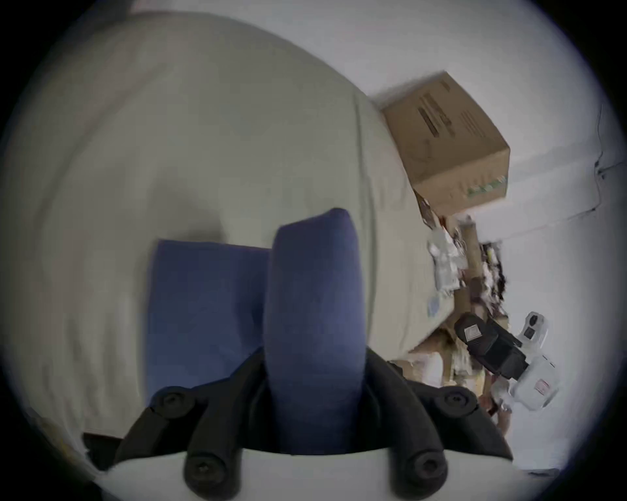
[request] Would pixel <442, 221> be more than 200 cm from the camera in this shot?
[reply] no
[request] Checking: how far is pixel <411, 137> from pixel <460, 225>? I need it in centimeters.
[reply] 114.1 cm
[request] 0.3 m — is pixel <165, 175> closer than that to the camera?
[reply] yes
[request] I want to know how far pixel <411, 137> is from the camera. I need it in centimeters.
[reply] Somewhere near 70.0 cm.
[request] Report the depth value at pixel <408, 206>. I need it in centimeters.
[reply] It's 59.2 cm away.
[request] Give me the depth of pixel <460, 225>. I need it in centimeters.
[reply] Maybe 135.4 cm.
